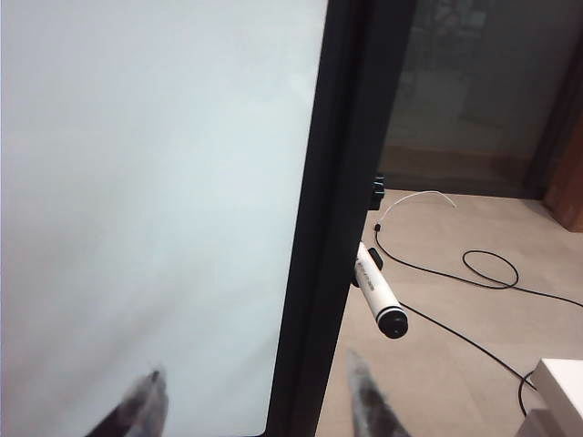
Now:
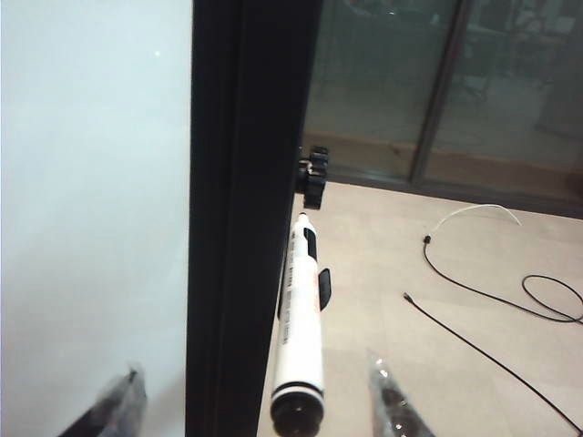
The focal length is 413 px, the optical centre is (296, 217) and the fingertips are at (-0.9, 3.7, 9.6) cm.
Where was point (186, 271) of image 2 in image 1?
[291, 256]
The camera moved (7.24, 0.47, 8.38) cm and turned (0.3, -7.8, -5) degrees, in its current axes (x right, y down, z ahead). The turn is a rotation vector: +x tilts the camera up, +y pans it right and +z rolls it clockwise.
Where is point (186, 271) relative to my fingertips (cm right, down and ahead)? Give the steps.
Same point in image 1: (291, 256)
Lens distortion: small
Without the rotation = (291, 256) rotated by (-0.3, 7.8, 5) degrees = (344, 260)
Disparity in x = 344 - 186 = 158 px
Pixels from centre = 344 - 296 = 48 px
Depth = (focal length * move right - pixels from centre * move ahead) / disparity = (413 * 7.24 - 48 * 8.38) / 158 = (2990.12 - 402.24) / 158 = 2587.88 / 158 = 16.4 cm
Right of the camera = (x - centre x) * depth / focal length = (186 - 296) * 16.4 / 413 = -4.4 cm
Down from the camera = (y - centre y) * depth / focal length = (271 - 217) * 16.4 / 413 = 2.1 cm
From the fingertips = (right, down, depth) - fingertips = (-4.4, 2.1, 16.4) - (-0.9, 3.7, 9.6) = (-3.5, -1.6, 6.8) cm
Would closing now pinch that exact spot? no
